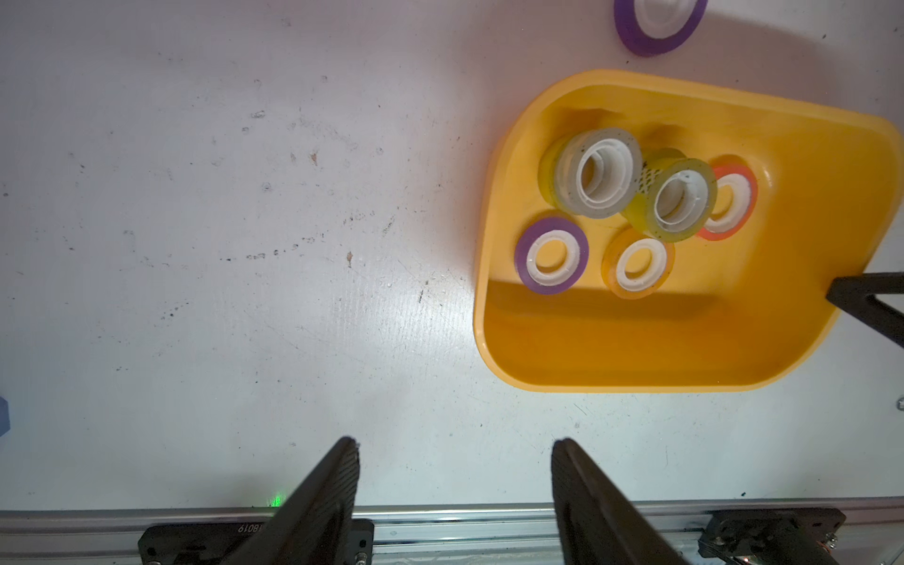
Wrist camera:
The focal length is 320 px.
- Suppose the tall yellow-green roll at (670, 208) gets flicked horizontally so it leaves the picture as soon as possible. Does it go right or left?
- right
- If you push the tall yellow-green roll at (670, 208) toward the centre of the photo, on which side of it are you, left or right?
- right
